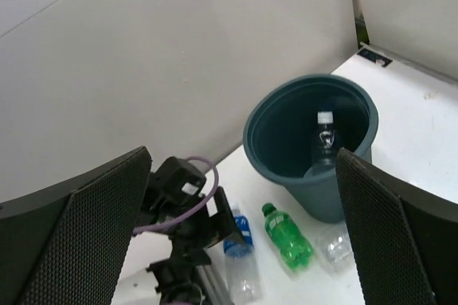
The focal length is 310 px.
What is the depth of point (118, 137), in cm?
74.1
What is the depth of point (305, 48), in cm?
88.1
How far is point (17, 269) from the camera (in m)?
0.07
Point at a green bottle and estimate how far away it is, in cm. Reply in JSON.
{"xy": [296, 251], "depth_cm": 59.0}
